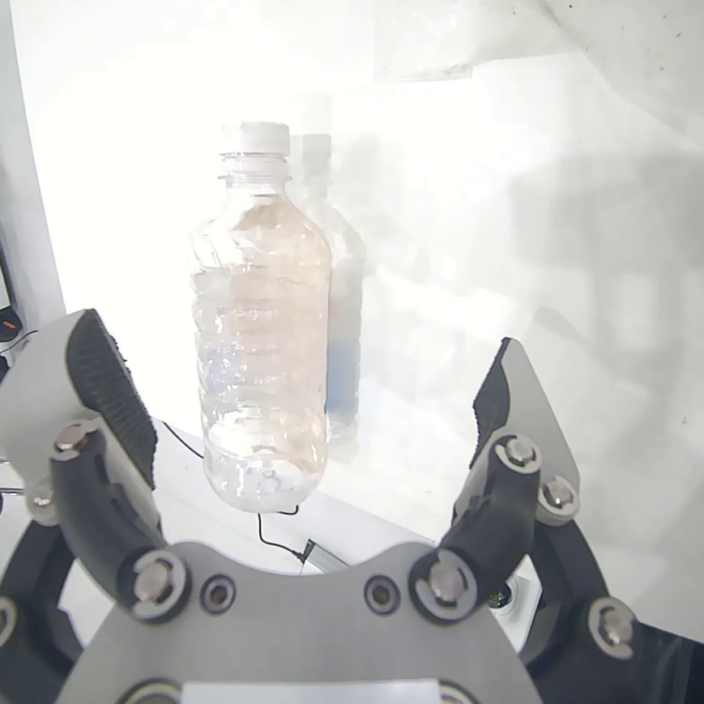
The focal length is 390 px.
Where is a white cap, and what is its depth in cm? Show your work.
Pixel: (245, 138)
Edge pixels: (224, 137), (288, 139)
Apparent size = sqrt((288 - 224)^2 + (139 - 137)^2) = 64 px
Actual size ≈ 2.5 cm
Depth = focal length * actual size / apparent size = 390 * 2.5 / 64 = 15.2 cm
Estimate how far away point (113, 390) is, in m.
0.102
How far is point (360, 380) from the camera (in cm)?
20.8
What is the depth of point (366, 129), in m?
0.165
